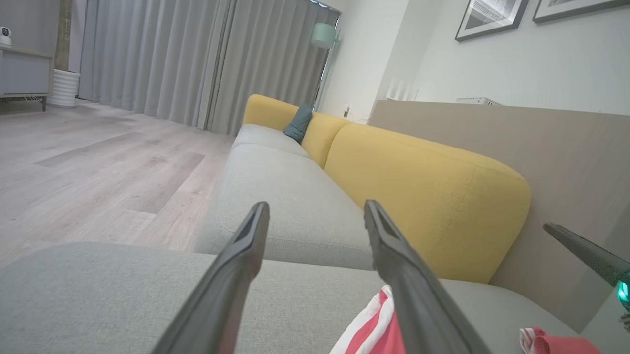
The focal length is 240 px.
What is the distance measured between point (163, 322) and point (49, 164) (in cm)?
159.7

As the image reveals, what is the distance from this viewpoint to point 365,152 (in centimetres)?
116.4

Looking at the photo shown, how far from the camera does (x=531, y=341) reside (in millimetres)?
372

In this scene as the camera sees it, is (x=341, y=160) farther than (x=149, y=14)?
No

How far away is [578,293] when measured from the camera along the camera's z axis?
23.72 inches

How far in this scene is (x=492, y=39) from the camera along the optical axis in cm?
127.8

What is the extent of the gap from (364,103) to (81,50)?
3.405 meters

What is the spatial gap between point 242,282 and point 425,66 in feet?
6.989

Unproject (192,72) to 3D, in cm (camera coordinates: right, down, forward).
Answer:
(-162.1, -153.1, 313.0)

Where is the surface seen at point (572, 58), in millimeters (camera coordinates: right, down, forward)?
(1037, -523, 902)

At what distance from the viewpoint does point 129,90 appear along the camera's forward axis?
9.916 feet

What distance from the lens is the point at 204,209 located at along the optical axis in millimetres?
1286

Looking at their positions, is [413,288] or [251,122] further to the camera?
[251,122]

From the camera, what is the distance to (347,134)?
1.453 m

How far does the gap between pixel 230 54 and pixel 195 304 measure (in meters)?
3.785

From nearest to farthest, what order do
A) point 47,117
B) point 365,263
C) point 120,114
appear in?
point 365,263 → point 47,117 → point 120,114

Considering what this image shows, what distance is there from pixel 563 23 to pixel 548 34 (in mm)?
61

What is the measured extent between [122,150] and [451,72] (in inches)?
92.94

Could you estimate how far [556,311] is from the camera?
61.9 centimetres

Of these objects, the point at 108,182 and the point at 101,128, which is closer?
the point at 108,182

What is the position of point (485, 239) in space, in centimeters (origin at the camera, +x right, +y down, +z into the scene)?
(49.1, 15.1, 68.3)

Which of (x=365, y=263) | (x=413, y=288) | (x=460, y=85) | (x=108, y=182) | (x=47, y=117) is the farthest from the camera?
(x=47, y=117)

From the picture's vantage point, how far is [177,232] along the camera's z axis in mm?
1031
